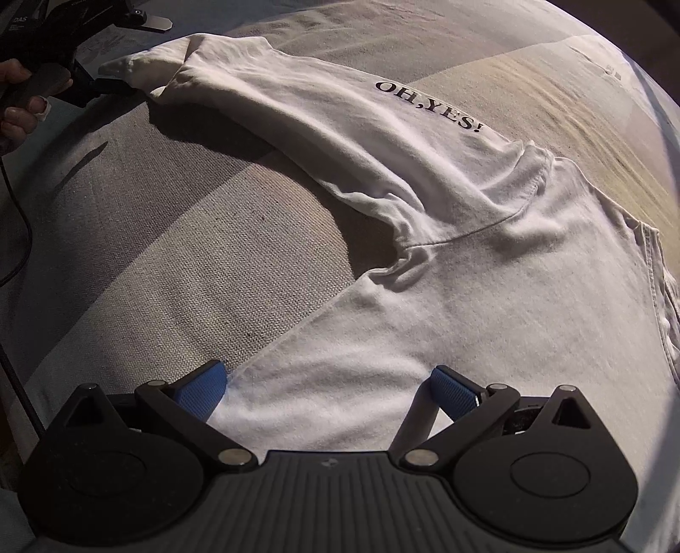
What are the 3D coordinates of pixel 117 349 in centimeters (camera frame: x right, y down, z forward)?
(-12.0, 3.2, 15.0)

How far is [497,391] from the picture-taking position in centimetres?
8.3

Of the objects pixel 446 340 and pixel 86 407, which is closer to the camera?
pixel 86 407

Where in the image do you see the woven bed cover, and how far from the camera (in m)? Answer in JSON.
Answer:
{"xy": [170, 264], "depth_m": 0.166}

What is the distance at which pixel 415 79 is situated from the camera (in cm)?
21.9

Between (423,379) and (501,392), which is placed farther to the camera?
(423,379)

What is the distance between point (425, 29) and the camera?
264 millimetres

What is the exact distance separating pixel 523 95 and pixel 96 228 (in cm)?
38.5

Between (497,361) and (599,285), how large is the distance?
0.105 meters

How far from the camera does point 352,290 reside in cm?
15.5

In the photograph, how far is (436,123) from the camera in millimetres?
197

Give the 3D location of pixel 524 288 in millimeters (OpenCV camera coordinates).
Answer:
(112, -2, 156)

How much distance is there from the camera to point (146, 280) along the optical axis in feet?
0.535

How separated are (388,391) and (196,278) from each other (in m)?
0.115

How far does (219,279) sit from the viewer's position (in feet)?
0.528

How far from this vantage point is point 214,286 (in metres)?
0.160

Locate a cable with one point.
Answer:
[29, 238]

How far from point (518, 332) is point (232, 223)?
170 millimetres

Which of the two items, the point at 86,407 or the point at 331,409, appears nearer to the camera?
the point at 86,407
